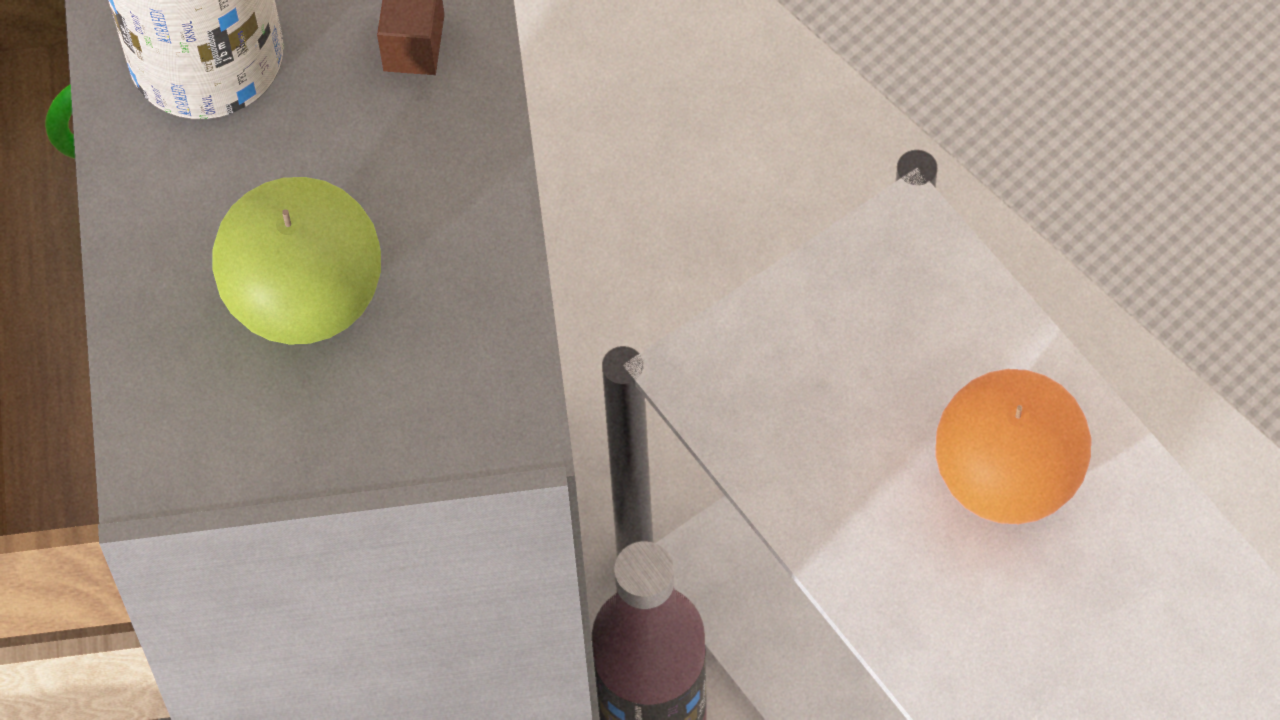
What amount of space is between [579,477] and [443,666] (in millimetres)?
506

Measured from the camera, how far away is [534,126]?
220.4cm

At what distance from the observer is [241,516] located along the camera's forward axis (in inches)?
56.70

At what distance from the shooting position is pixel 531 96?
221.3cm

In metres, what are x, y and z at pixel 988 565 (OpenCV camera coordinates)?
(0.173, 0.102, 1.789)

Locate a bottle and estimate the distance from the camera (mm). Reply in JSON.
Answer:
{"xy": [649, 643], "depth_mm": 1872}

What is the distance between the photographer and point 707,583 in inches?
81.24

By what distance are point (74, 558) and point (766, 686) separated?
63.9 cm

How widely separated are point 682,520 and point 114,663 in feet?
1.843

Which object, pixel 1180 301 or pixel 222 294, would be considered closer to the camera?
pixel 222 294

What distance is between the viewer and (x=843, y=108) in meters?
2.204

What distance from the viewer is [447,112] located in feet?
4.983

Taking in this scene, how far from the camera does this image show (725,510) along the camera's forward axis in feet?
6.833

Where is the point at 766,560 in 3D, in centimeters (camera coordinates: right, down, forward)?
(7.2, 11.5, 206.9)

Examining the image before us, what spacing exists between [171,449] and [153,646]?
0.403ft

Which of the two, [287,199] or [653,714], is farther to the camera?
[653,714]

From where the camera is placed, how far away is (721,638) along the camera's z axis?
2.049 metres

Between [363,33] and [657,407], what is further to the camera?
[657,407]
